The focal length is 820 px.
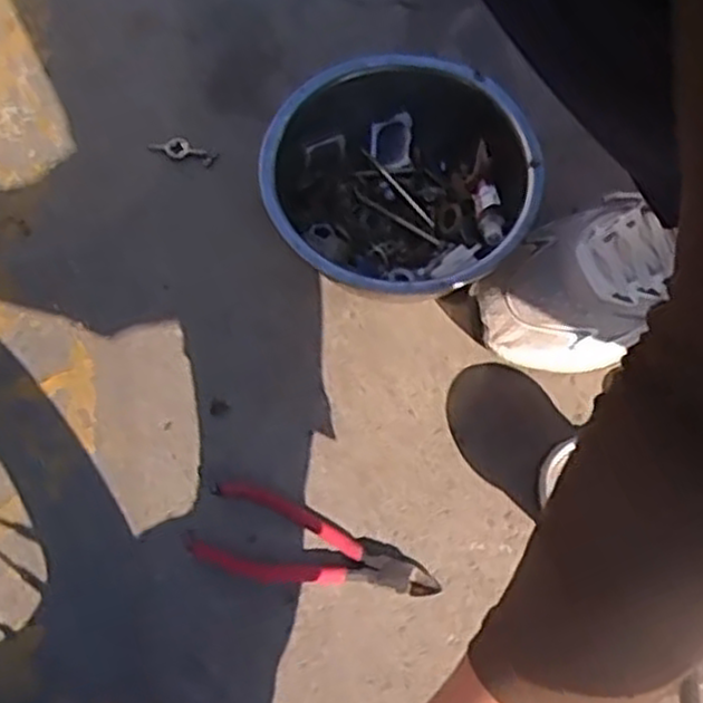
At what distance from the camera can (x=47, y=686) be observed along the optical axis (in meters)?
0.496

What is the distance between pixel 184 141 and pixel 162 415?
0.743 feet

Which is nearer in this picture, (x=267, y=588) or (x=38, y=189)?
(x=267, y=588)

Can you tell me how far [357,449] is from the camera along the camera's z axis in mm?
554

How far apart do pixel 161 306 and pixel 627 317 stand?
1.053ft

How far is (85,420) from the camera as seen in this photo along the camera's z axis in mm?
557

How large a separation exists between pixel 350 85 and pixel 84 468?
32.6cm

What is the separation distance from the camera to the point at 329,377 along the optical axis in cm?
57.1

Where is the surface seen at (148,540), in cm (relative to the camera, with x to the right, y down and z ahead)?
(-12.9, 12.0, 52.9)

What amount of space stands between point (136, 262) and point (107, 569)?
21.8 cm

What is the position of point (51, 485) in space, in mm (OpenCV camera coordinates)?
(-198, 88, 543)

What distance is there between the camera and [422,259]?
1.843ft

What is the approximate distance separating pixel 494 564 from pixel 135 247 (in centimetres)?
33.8

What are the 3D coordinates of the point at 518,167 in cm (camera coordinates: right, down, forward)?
(11.7, -13.0, 57.5)

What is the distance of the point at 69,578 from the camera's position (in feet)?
1.708

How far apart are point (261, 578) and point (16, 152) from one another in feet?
1.271

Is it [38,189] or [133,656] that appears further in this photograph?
[38,189]

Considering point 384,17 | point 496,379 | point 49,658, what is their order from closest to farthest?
point 49,658 → point 496,379 → point 384,17

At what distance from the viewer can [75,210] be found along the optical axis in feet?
2.029

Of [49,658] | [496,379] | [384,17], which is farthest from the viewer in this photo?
[384,17]

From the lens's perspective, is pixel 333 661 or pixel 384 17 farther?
pixel 384 17

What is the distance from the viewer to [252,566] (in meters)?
0.519

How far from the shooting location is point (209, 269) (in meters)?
0.605
